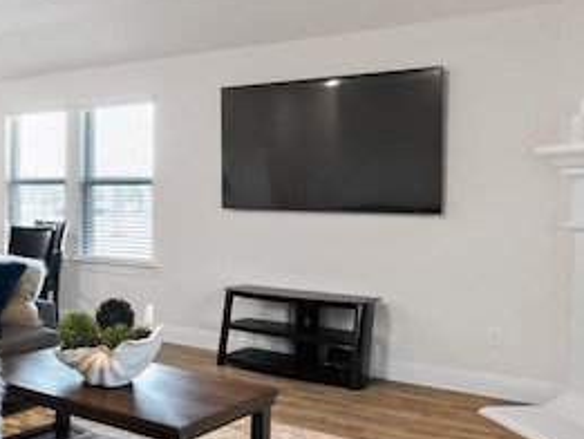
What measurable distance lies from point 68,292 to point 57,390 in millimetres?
3923

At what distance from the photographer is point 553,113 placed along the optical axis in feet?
15.4

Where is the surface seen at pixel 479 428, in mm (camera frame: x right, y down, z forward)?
(936, 1094, 4173)

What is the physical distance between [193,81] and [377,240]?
1.92m

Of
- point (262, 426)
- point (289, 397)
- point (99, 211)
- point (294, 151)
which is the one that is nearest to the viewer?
point (262, 426)

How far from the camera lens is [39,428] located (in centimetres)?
327

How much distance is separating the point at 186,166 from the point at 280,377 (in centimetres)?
187

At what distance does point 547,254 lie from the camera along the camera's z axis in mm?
4751

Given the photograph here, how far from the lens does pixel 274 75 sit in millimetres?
5496

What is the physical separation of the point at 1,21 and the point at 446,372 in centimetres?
434

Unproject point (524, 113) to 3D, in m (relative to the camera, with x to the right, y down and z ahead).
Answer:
(1.34, -0.64, 4.78)

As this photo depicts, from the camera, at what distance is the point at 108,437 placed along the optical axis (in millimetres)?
3380

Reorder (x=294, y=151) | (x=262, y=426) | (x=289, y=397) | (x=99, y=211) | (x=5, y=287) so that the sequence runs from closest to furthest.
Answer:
(x=262, y=426) → (x=5, y=287) → (x=289, y=397) → (x=294, y=151) → (x=99, y=211)

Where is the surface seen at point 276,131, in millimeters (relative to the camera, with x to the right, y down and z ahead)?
(-141, -650, 5434)

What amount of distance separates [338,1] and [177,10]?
1232 mm

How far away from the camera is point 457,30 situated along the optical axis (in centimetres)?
493

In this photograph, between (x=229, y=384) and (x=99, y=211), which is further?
(x=99, y=211)

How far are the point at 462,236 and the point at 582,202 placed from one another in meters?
0.80

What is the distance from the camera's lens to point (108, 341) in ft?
8.95

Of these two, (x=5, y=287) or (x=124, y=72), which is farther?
(x=124, y=72)

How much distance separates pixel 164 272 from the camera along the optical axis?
6.01 m

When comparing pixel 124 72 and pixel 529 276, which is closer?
pixel 529 276

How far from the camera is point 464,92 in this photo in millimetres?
4928
